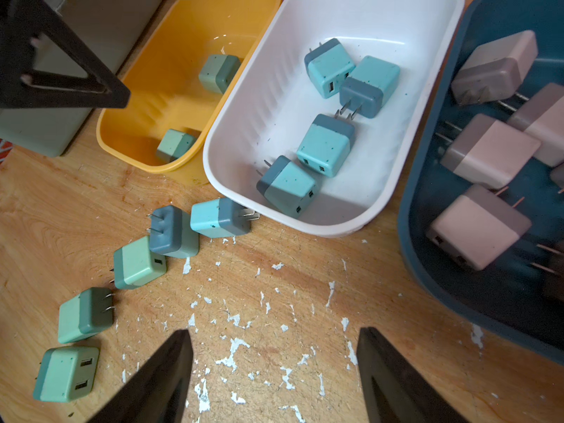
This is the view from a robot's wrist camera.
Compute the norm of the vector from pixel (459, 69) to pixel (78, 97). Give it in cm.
31.7
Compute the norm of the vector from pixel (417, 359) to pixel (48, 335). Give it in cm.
39.1
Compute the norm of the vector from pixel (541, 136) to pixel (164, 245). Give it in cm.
31.3
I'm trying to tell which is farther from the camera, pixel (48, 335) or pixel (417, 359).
pixel (48, 335)
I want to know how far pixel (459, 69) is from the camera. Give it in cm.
22.1
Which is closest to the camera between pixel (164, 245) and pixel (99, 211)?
pixel (164, 245)
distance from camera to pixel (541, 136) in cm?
18.0
